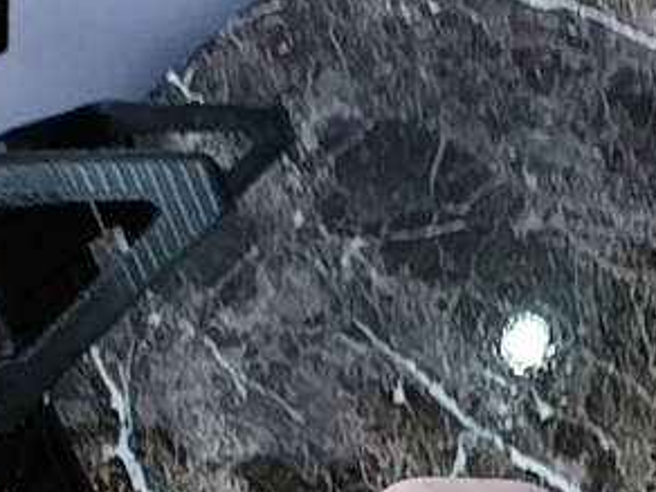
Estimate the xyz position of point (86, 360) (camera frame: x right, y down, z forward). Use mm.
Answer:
(-152, 69, 463)

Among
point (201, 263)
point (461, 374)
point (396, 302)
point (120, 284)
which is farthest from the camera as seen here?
point (201, 263)

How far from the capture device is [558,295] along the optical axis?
1.166 feet

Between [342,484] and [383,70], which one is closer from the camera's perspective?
[342,484]

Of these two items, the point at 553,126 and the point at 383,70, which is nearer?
the point at 553,126

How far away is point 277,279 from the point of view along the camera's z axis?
428 mm

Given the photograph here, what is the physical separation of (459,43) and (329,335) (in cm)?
19.3

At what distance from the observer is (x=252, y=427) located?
1.291 ft

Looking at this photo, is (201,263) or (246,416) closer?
(246,416)

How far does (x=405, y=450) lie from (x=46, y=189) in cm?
24.0

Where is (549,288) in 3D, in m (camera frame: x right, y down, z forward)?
(0.106, 0.020, 0.359)

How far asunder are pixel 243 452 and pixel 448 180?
0.590ft

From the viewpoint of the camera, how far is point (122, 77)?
57.9 centimetres

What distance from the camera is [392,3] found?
490 mm

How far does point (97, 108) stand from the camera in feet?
0.867

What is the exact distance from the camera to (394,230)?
41.1cm

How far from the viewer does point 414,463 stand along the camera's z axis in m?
0.349

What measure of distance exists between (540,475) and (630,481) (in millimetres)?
41

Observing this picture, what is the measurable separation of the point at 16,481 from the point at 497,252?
0.312m

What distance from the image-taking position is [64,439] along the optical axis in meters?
0.445

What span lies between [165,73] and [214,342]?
26.4 cm

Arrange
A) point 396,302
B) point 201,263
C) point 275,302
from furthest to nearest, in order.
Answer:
point 201,263 → point 275,302 → point 396,302

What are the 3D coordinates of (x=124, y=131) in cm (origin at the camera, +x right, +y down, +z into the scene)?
(-7.0, -3.9, 25.9)
